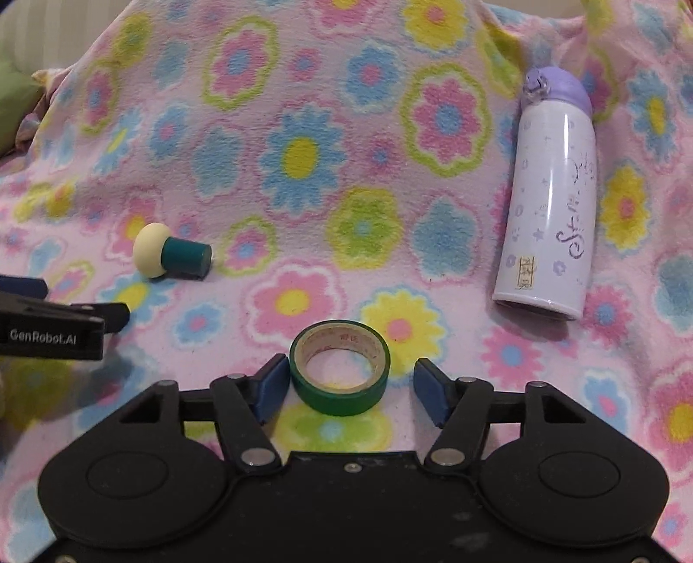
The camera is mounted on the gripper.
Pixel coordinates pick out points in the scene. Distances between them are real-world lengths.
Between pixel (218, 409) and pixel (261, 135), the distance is 19.7 cm.
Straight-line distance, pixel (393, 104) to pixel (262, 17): 13.3 cm.
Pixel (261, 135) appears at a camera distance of 20.8 cm.
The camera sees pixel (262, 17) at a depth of 17.9 cm.
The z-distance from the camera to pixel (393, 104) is 19.4 cm.
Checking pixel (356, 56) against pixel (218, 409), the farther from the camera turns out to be pixel (356, 56).
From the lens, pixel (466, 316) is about 19.4 cm away.
